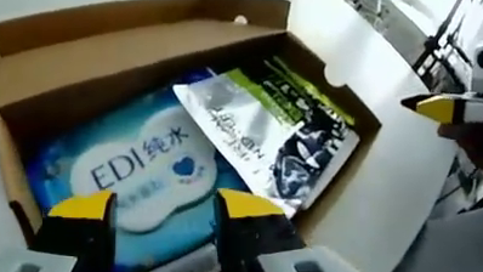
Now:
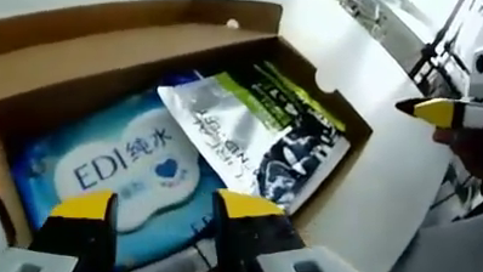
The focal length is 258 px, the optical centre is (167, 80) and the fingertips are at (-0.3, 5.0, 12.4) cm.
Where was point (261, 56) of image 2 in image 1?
[270, 52]
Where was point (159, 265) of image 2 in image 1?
[179, 263]
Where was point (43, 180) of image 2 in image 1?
[58, 182]
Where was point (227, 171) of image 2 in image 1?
[244, 167]
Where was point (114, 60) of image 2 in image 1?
[125, 59]
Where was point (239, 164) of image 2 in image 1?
[255, 160]
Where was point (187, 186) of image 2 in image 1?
[204, 183]
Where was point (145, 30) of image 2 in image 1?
[153, 28]
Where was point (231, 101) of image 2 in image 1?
[244, 97]
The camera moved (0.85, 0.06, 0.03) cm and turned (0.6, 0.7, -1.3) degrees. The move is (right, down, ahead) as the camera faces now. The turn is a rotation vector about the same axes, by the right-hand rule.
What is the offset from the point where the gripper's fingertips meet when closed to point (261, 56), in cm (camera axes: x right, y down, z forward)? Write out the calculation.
Match in image 1: (270, 52)
Lens distortion: small
Corrected for the turn = (270, 52) rotated by (-0.6, -0.7, 1.3) degrees = (267, 57)
Shift in x = 267 - 261 = 6 px, too small to triangulate
Depth by eye ~ 27.1 cm
Right of the camera ~ 10.4 cm
Down from the camera ~ -2.6 cm
From the fingertips = (right, down, depth) - fingertips = (10.4, -2.6, 27.1) - (-0.3, 5.0, 12.4) = (10.7, -7.6, 14.7) cm
Between the fingers? no
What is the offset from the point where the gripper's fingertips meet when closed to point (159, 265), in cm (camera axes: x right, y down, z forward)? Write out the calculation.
Match in image 1: (179, 263)
Lens distortion: too large to triangulate
Depth by eye ~ 14.0 cm
Right of the camera ~ -0.5 cm
Down from the camera ~ 12.4 cm
From the fingertips = (right, down, depth) - fingertips = (-0.5, 12.4, 14.0) - (-0.3, 5.0, 12.4) = (-0.2, 7.4, 1.6) cm
Between the fingers? no
